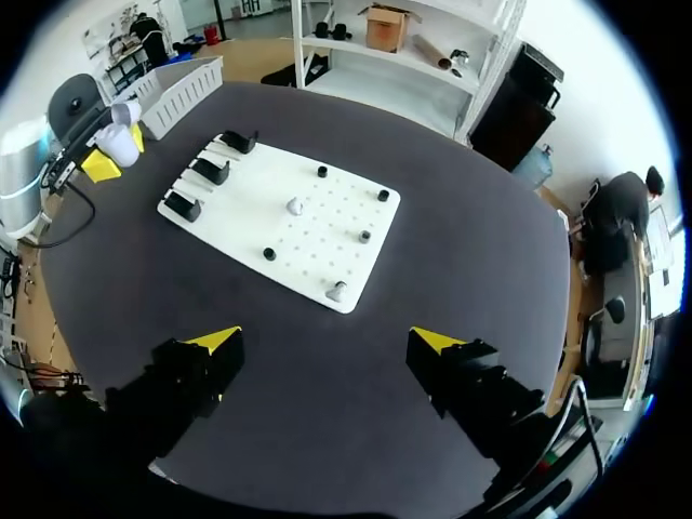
<question>Point 222,131 farther than point 291,309 by?
Options: 10 cm | 5 cm | 17 cm</question>
<answer>10 cm</answer>
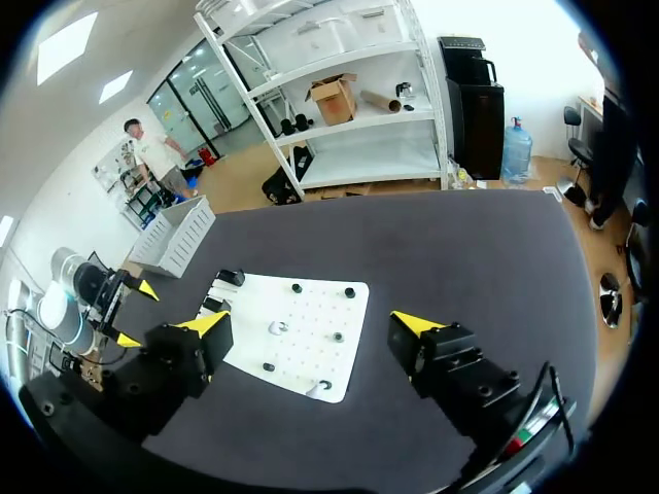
<question>Point 200,150 farther than point 372,92 by?
Options: 263 cm | 443 cm | 156 cm</question>
<answer>263 cm</answer>
